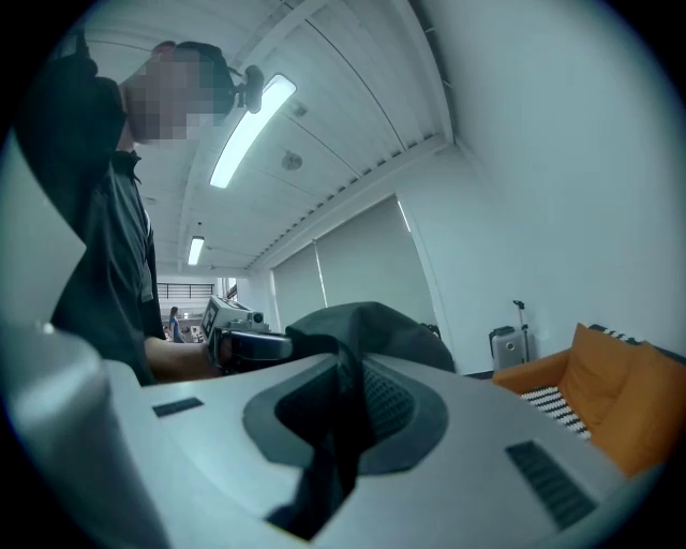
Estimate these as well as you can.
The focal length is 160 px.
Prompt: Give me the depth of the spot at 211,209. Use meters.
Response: ~1.875 m

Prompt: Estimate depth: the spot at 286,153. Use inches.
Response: ~48.5 in

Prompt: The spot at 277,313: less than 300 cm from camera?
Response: no

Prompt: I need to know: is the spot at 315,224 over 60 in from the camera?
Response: yes

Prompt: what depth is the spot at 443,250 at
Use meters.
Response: ~1.594 m

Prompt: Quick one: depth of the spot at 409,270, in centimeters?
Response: ~196.1 cm

